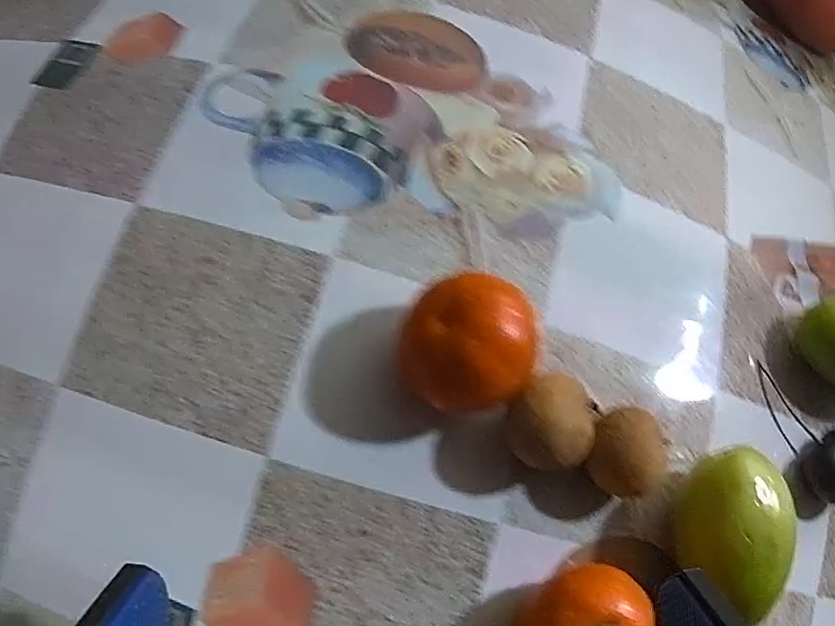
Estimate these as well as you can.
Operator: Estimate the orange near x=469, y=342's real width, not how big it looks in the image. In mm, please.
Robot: 35mm
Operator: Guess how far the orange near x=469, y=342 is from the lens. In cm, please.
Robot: 13.9cm
